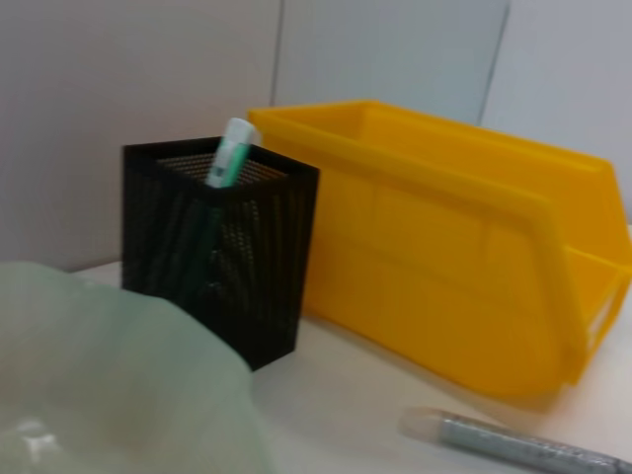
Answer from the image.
In terms of depth, which comes first from the camera: the surface at 55,418 or the surface at 569,402? -> Looks like the surface at 55,418.
Identify whichever of the surface at 75,121 and the surface at 54,417 lies farther from the camera. -> The surface at 75,121.
Guess how far the surface at 269,196 is from the lens. -> The surface at 269,196 sits about 28.3 centimetres away.
Say how far the surface at 54,417 is from the surface at 75,121. -> They're about 18.2 centimetres apart.
